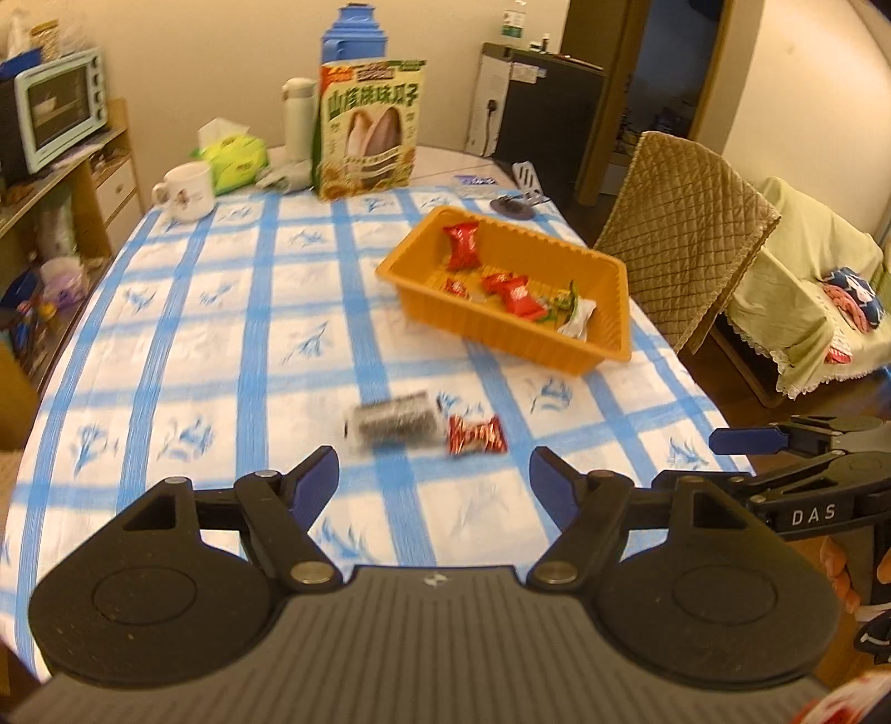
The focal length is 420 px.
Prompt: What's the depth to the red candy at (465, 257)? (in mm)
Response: 547 millimetres

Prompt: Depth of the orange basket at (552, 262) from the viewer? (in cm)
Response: 54.8 centimetres

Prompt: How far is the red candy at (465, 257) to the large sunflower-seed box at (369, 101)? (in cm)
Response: 32.1 centimetres

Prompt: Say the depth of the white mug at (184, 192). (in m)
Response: 0.549 metres

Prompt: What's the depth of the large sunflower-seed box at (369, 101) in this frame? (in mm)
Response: 586 millimetres

